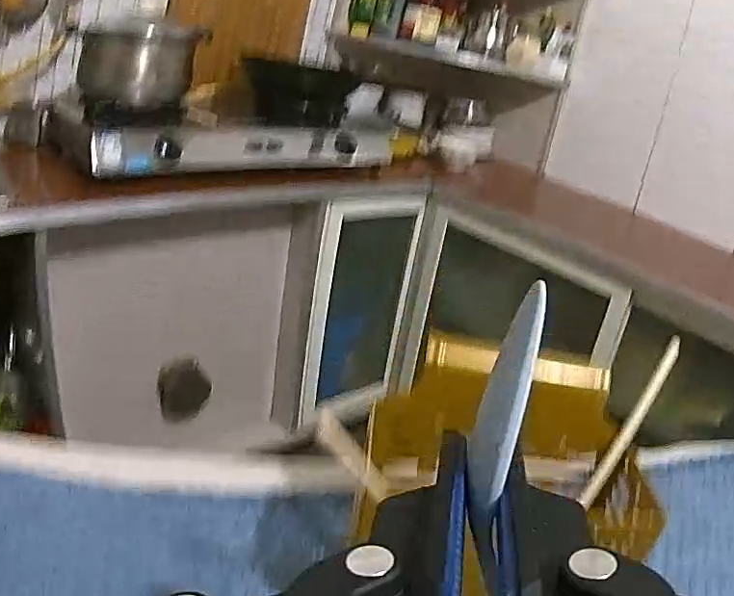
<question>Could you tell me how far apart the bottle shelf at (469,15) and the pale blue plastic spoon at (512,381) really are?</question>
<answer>181.9 cm</answer>
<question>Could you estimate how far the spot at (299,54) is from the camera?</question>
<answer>164.8 cm</answer>
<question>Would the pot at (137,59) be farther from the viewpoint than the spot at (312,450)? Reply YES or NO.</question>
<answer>NO</answer>
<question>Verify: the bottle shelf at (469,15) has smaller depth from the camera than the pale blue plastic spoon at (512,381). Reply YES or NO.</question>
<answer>NO</answer>
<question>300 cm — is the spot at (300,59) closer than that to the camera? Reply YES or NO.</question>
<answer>YES</answer>
